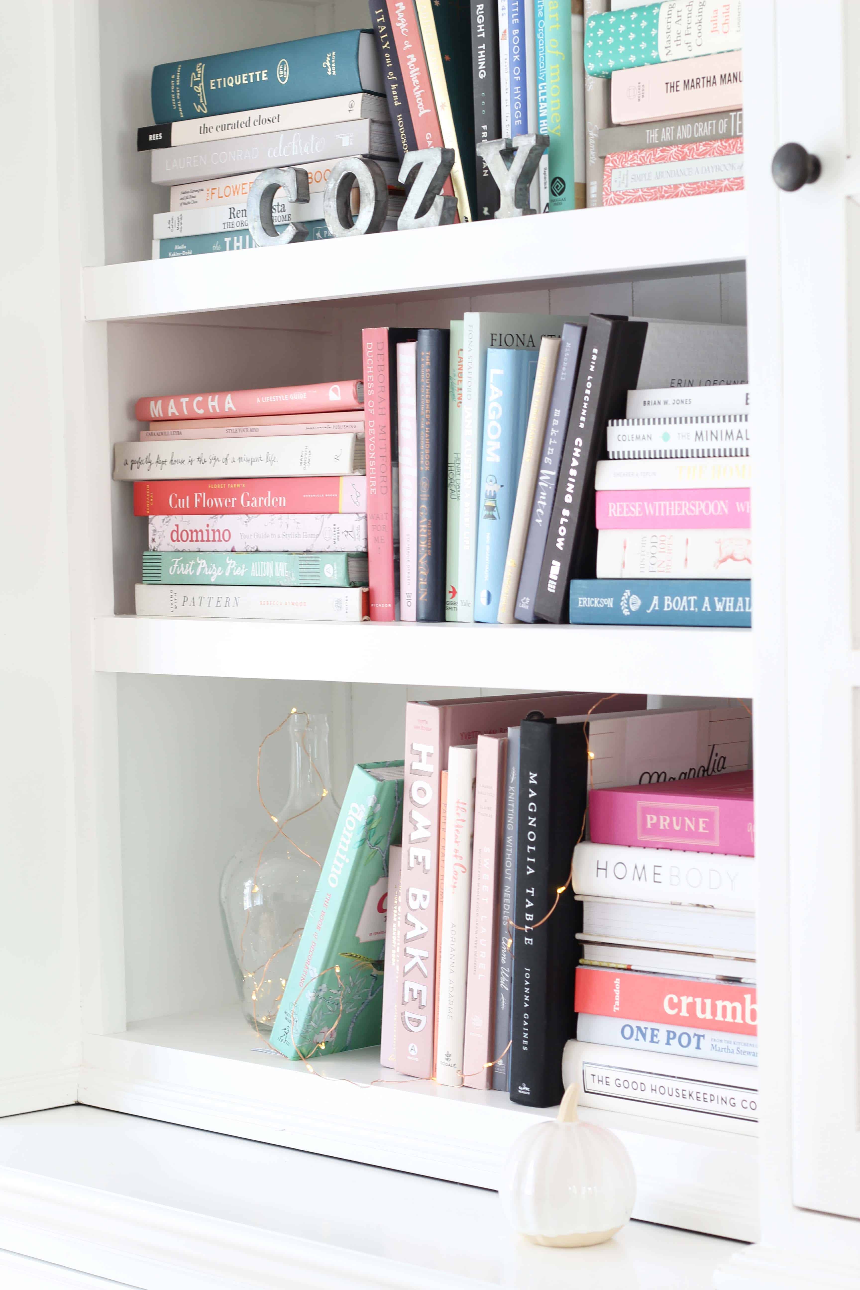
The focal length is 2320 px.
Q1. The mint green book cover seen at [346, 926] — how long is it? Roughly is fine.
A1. around 0.2 m

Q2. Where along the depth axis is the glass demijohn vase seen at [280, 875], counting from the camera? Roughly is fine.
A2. around 1.8 m

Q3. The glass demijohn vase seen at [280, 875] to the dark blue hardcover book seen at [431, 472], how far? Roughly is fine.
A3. around 0.4 m

